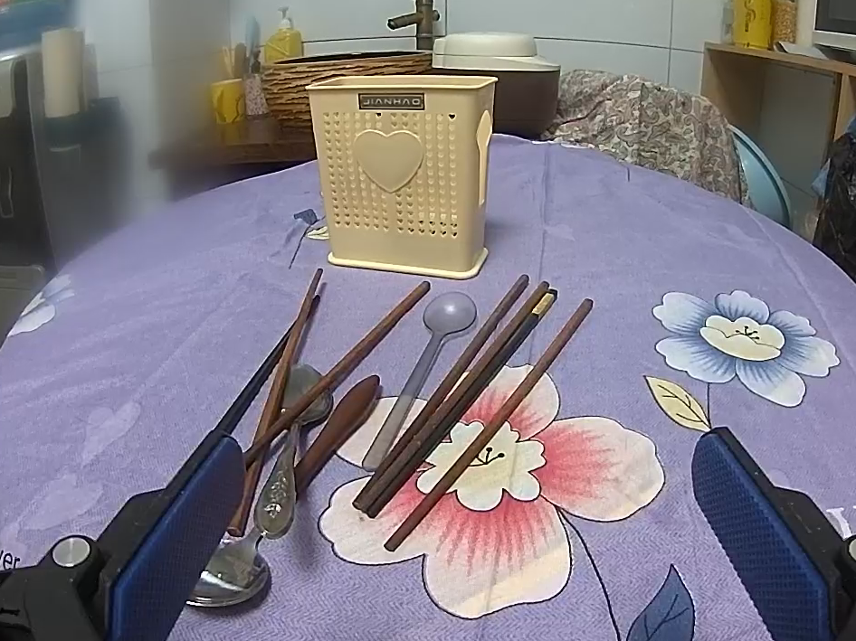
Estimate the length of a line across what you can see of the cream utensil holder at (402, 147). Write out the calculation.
Physical span ≈ 13.5 cm
Edges: (320, 174), (486, 177)
Apparent span = √((486 - 320)² + (177 - 174)²) = 166 px
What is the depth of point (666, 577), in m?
0.198
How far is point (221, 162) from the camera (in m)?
1.010
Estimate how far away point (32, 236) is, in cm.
86.2
